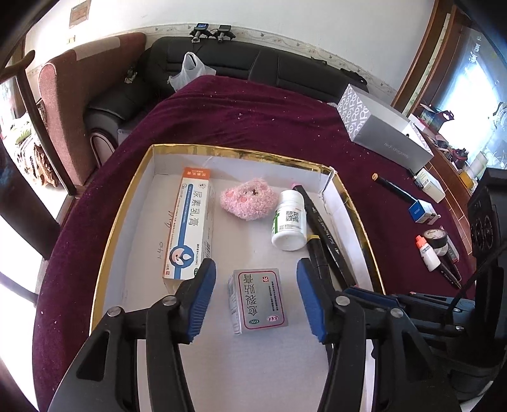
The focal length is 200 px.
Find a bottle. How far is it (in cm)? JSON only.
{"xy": [287, 220], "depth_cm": 17.4}
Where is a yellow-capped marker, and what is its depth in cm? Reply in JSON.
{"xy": [318, 254], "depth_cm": 18.0}
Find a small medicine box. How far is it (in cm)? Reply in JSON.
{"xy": [258, 301], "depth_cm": 11.9}
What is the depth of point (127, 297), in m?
0.121
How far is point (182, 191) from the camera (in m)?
0.175
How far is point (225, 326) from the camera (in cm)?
13.1
